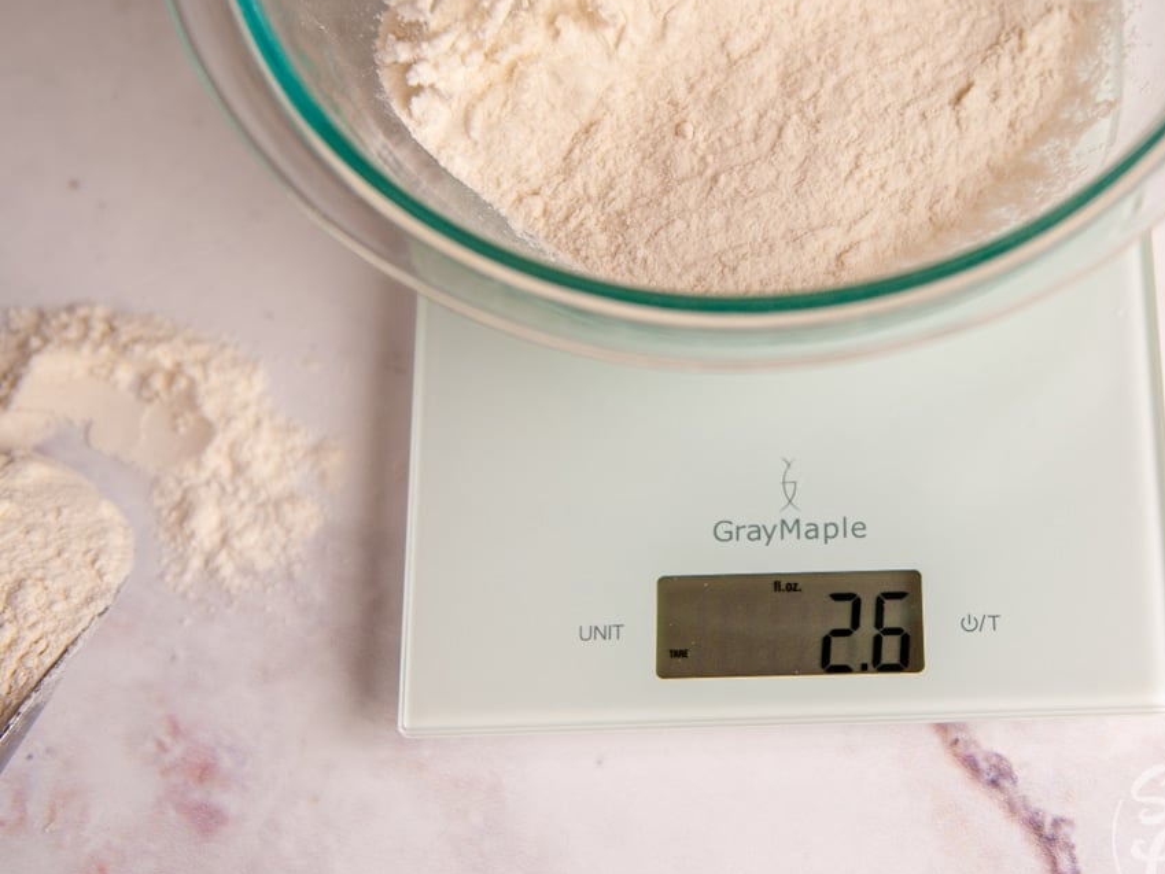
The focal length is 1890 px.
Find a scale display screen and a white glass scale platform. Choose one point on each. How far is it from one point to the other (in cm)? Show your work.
Scale display screen: at (789, 623), depth: about 38.1 cm
White glass scale platform: at (804, 509), depth: about 38.5 cm
Offset across the image: about 2.3 cm
Depth offset = 38.5 - 38.1 = 0.4 cm
Straight-line distance = sqrt(offset across the image^2 + depth offset^2) = sqrt(2.3^2 + 0.4^2) = 2.3 cm
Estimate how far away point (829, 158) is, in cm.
35.6
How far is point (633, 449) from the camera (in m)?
0.389
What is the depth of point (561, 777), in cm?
39.4
